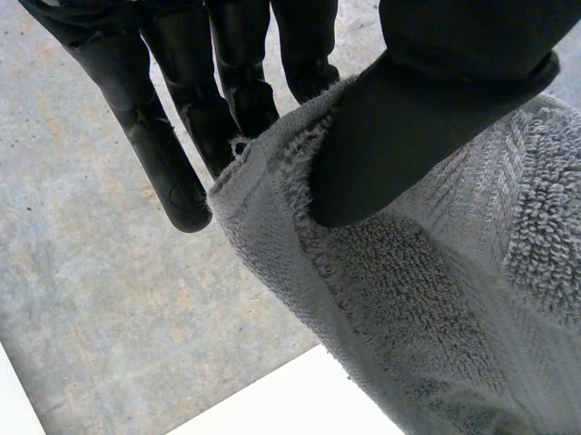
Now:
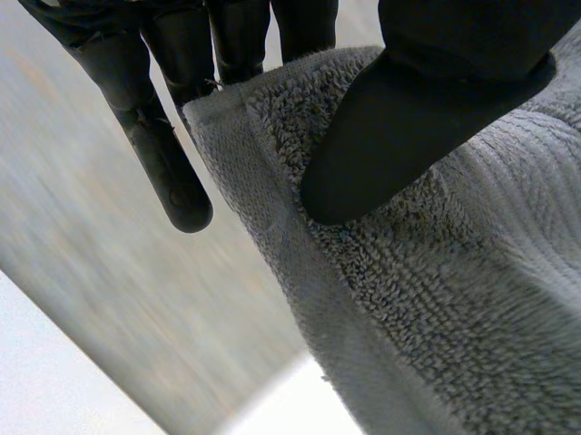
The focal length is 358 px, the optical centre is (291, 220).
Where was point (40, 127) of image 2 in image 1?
[41, 159]
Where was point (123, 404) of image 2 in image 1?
[24, 413]
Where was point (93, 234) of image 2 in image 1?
[53, 254]
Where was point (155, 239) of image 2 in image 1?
[104, 271]
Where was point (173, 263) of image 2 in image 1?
[113, 295]
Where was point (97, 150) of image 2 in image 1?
[81, 188]
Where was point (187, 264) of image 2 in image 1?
[124, 299]
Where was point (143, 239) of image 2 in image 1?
[94, 269]
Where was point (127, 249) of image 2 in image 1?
[78, 274]
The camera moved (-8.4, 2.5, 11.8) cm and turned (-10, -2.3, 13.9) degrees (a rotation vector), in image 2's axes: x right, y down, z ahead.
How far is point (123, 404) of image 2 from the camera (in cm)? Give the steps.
Same point in image 1: (24, 413)
Lens distortion: small
Corrected for the turn = (24, 413) rotated by (10, 2.3, -13.9) degrees = (107, 384)
Shift in y = 384 − 404 = -20 px
Pixels from centre = 384 − 220 = 164 px
Depth = (focal length × move down − pixels from centre × move ahead) ÷ shift = (358 × 2.5 − 164 × 11.8) ÷ (-20) = (895 − 1935.2) ÷ (-20) = -1040.2 ÷ (-20) = 52.0 cm
